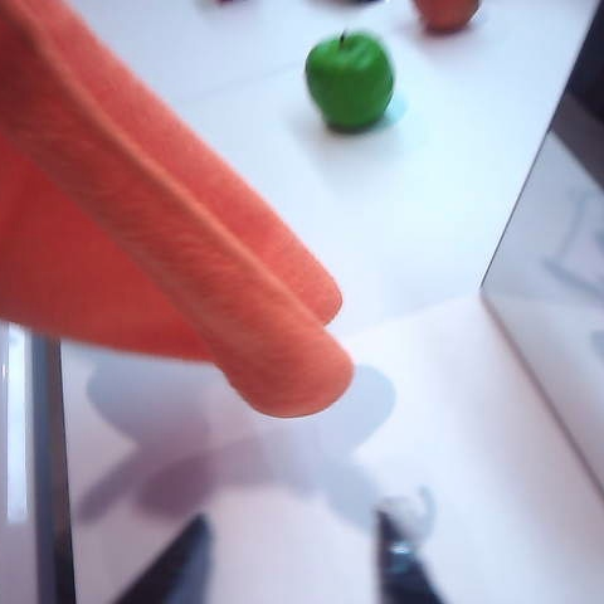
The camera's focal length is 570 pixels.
The gripper tips — how far from the green apple?
Answer:
44.4 cm.
